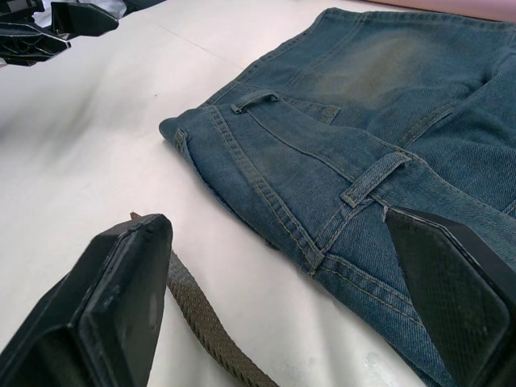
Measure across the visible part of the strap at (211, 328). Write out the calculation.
Real size ≈ 1.6 cm
Edge pixels: (198, 340), (220, 322)
Size in the image = √((220 − 198)² + (340 − 322)²) = 28 px
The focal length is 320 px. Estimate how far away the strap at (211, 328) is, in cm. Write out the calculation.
Depth = focal length × real size / size in the image = 320 × 1.6 / 28 = 18.3 cm
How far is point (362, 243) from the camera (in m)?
0.19
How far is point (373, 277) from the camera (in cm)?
17.9
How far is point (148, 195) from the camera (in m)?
0.28
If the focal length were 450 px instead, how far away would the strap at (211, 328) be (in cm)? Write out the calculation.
Depth = focal length × real size / size in the image = 450 × 1.6 / 28 = 25.7 cm
